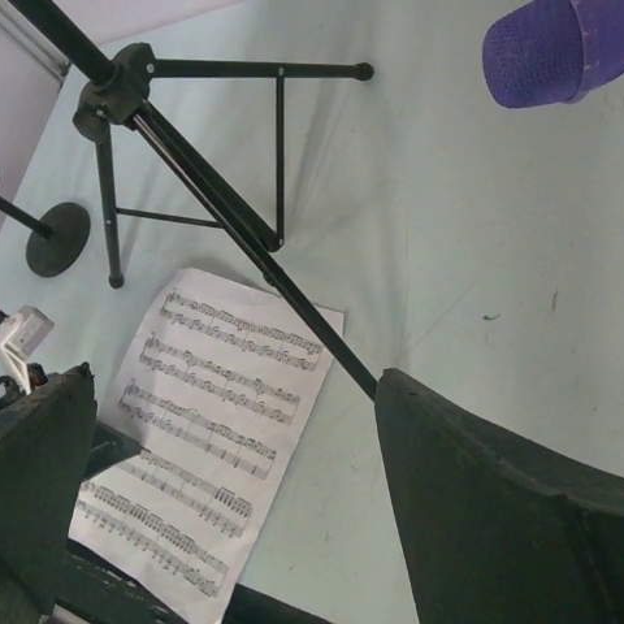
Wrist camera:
Viewed from the camera, which direction does the tripod leg at [107, 182] move if it trades places with the purple microphone at [566, 44]: left or right? Right.
Laying a cloth over one half of the frame, left or right, which half leaves the purple microphone at [566, 44] uncovered? Left.
Pushing the tripod leg at [107, 182] from its right side in the image, would it travel toward the middle or the edge of the photo? The edge.
